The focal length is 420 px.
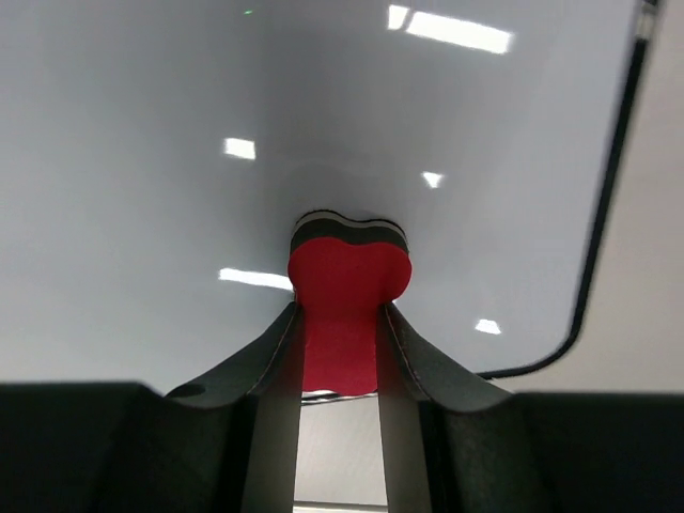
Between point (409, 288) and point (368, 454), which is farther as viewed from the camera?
point (368, 454)

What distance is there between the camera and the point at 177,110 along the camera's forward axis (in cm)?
11.2

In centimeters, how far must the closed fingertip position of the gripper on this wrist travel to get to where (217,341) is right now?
5.4

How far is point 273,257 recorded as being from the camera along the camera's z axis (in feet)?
0.47

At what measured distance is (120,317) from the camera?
15.7cm

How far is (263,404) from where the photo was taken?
2.71 inches

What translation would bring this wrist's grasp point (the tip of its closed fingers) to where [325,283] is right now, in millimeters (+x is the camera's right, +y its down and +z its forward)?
(-4, -11, -15)

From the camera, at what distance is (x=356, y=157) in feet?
0.40

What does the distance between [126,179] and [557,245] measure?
5.59 inches

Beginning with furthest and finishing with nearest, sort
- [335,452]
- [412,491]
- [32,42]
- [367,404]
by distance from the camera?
[335,452] > [367,404] > [32,42] > [412,491]

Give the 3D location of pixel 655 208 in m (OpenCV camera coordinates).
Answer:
(0.104, -0.018, 0.138)

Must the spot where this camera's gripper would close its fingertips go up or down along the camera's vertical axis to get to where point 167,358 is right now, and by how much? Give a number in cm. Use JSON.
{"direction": "down", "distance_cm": 2.2}

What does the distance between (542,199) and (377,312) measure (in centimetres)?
6.4

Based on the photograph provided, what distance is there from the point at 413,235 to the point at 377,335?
35 mm

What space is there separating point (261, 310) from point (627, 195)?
132 mm

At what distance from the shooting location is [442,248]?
0.468ft

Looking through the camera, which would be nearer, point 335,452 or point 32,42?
point 32,42

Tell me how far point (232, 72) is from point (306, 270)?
60 millimetres

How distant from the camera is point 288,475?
3.96 inches

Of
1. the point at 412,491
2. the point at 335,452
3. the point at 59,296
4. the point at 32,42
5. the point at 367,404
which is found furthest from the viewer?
the point at 335,452

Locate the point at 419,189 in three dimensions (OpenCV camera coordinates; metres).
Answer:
(0.024, -0.022, 0.129)

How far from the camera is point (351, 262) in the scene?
0.13 metres

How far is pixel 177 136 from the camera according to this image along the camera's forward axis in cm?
11.6

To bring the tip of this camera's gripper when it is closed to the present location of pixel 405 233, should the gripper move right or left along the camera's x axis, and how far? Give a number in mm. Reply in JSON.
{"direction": "right", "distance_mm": 22}

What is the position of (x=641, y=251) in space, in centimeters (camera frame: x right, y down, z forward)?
(10.7, -0.4, 14.8)

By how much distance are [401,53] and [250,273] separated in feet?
0.28
